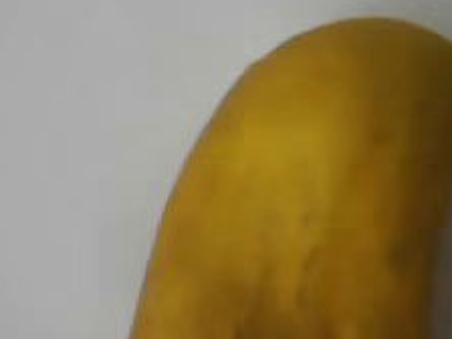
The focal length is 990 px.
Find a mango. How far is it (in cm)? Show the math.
Location: (293, 281)
Edges: (152, 252), (430, 315)
Apparent size = √((430 - 152)² + (315 - 252)²) = 285 px
True size ≈ 6.0 cm
Distance from the camera = focal length × true size / apparent size = 990 × 6.0 / 285 = 20.8 cm
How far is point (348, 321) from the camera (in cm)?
19.4
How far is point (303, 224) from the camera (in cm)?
19.4
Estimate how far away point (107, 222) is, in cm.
25.5
